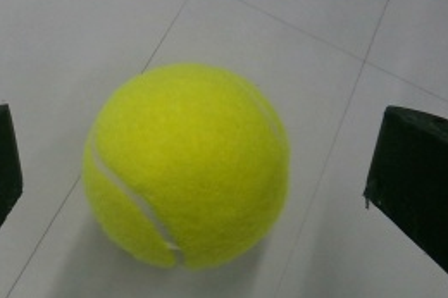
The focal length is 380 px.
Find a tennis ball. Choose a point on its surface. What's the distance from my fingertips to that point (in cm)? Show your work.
Where the fingertips would meet: pixel (187, 137), depth ≈ 10.8 cm
Tennis ball: pixel (186, 149), depth ≈ 9.4 cm
Forward = object depth - fingertip depth = 9.4 - 10.8 = -1.4 cm
Right of the fingertips ≈ -0.1 cm
Down from the fingertips ≈ 0.4 cm
Distance = sqrt(forward^2 + right^2 + down^2) = sqrt((-1.4)^2 + (-0.1)^2 + 0.4^2) = 1.5 cm
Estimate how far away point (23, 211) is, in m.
0.147
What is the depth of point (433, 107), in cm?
18.1
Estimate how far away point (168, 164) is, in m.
0.094
